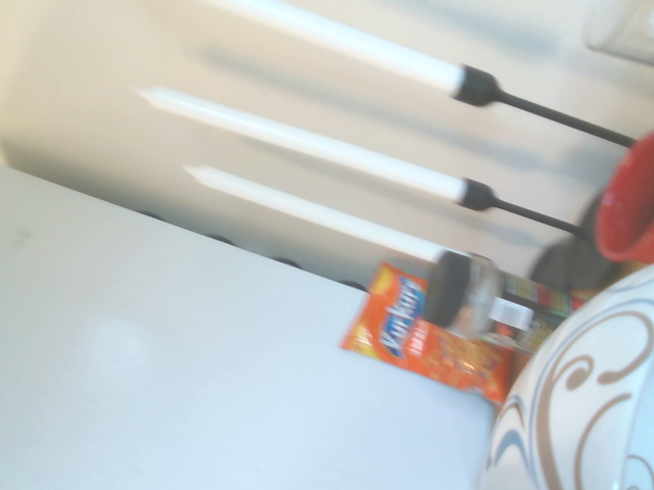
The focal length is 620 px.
1. Which is at a greater distance from the camera, pixel [532, 313] or pixel [150, 114]?
(A) pixel [532, 313]
(B) pixel [150, 114]
B
2. Give me the depth of pixel [340, 61].
(A) 12.3 in
(B) 24.8 in
B
3. Tell me the distance from the viewpoint to pixel [111, 99].
(A) 18.1 in
(B) 10.9 in
(C) 30.0 in
(D) 49.7 in
C
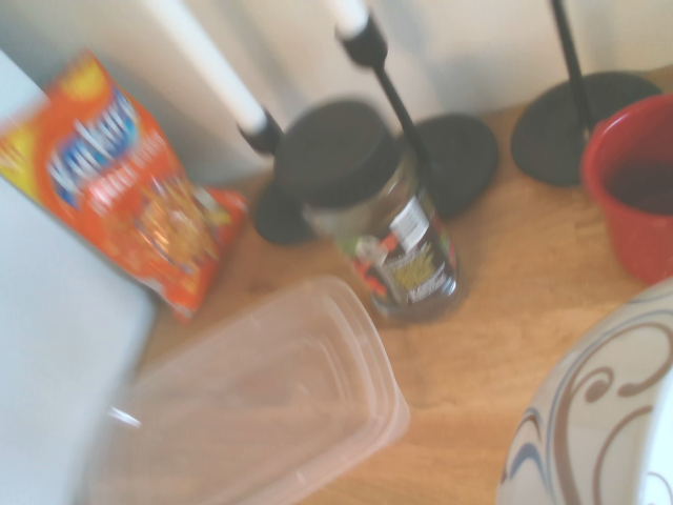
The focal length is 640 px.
4. Which is at a greater distance from the camera, pixel [657, 161] or pixel [196, 112]?
(A) pixel [196, 112]
(B) pixel [657, 161]
A
5. Give me the depth of pixel [23, 261].
(A) 17.0 in
(B) 9.9 in
A
6. Tell me the distance from the viewpoint to pixel [416, 217].
(A) 26.6 in
(B) 13.7 in
B
